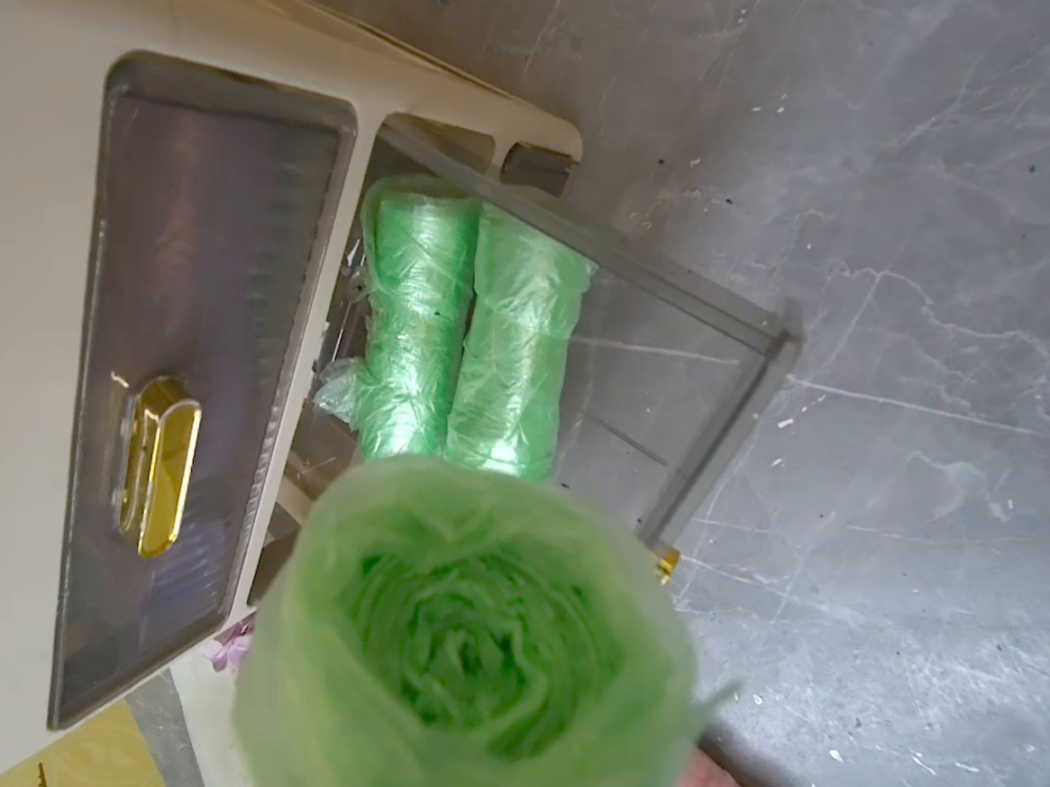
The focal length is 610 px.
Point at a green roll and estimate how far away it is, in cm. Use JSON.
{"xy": [531, 276], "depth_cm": 18.8}
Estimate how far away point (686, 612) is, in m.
0.311
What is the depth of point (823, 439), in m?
0.264
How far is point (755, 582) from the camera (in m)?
0.290
